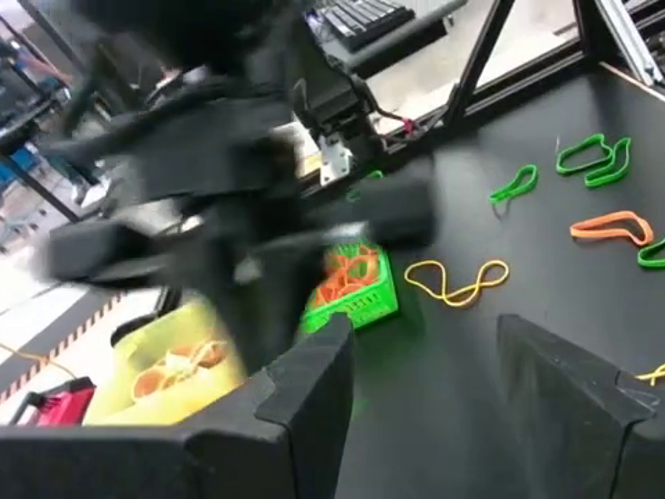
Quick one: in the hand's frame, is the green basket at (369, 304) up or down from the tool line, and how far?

down 14.3 centimeters

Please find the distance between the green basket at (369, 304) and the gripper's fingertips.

33.7 centimeters

